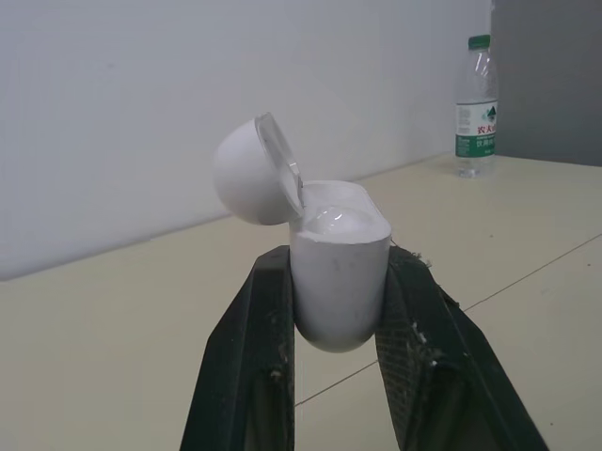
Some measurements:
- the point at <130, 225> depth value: 0.548 m
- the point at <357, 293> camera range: 0.073 m
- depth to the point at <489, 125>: 0.590 m
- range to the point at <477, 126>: 0.591 m
